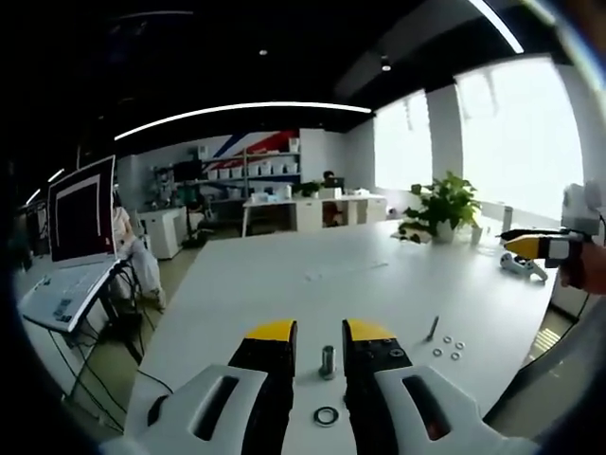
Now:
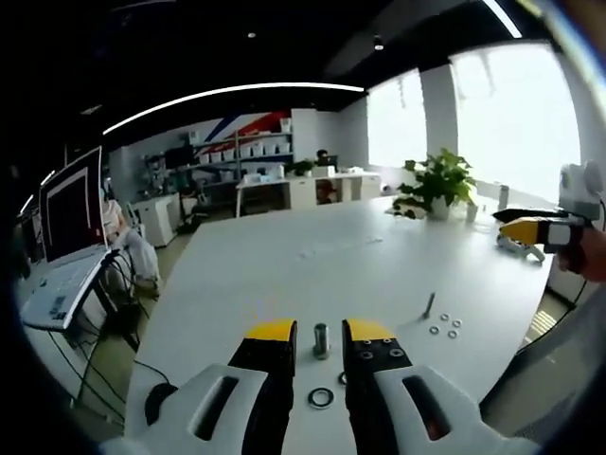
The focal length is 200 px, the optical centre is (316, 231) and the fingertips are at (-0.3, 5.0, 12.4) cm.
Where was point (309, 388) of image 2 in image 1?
[315, 406]
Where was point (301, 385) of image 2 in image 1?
[307, 402]
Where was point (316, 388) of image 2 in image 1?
[322, 406]
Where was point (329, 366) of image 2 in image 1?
[335, 386]
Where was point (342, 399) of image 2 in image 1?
[346, 417]
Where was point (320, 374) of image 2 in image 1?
[326, 394]
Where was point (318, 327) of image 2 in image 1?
[326, 349]
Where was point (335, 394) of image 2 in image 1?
[340, 413]
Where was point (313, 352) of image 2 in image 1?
[320, 372]
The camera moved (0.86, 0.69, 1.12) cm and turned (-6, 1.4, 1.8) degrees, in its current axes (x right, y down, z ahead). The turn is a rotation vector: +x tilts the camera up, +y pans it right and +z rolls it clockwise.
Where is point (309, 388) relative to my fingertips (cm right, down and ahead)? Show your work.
Same point in image 1: (315, 406)
Lens distortion: too large to triangulate
Depth ≈ 21.8 cm
Right of the camera ≈ -1.0 cm
Down from the camera ≈ 22.0 cm
Offset = (right, down, depth) - fingertips = (-1.0, 22.0, 21.8) - (-0.3, 5.0, 12.4) = (-0.7, 17.0, 9.4) cm
Between the fingers? no
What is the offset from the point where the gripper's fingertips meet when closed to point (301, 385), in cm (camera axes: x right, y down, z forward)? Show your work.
Same point in image 1: (307, 402)
Lens distortion: too large to triangulate
Depth ≈ 22.2 cm
Right of the camera ≈ -2.1 cm
Down from the camera ≈ 21.8 cm
Offset = (right, down, depth) - fingertips = (-2.1, 21.8, 22.2) - (-0.3, 5.0, 12.4) = (-1.8, 16.8, 9.8) cm
Between the fingers? no
